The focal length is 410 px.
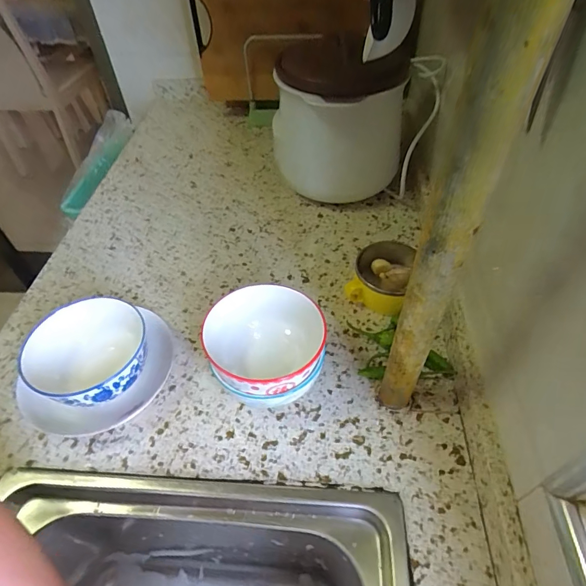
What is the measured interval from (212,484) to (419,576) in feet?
0.666

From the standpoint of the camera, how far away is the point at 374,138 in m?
0.611

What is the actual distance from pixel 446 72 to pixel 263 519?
2.156 ft

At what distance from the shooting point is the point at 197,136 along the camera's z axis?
0.871 m

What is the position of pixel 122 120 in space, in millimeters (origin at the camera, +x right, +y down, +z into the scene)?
(-386, -392, 920)

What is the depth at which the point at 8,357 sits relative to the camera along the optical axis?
1.688ft

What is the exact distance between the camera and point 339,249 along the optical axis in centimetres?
61.9

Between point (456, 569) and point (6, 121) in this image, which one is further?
point (6, 121)

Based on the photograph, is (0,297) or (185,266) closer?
(185,266)

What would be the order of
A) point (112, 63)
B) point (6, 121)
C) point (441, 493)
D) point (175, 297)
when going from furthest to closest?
1. point (6, 121)
2. point (112, 63)
3. point (175, 297)
4. point (441, 493)

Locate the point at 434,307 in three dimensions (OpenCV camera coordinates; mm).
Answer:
(104, 11, 301)

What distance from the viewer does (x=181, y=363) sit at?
19.61 inches

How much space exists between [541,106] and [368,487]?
0.362 m

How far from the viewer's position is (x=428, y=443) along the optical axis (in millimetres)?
421

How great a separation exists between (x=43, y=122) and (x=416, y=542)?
2704 millimetres

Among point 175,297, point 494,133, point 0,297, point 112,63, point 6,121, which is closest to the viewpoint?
point 494,133

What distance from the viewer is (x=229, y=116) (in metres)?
0.921

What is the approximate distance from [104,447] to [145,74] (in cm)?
84.5

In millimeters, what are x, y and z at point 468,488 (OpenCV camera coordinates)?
(169, 188, 390)

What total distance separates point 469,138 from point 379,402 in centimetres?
32.2

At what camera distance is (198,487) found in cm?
40.0

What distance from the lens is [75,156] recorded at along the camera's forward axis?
2214mm
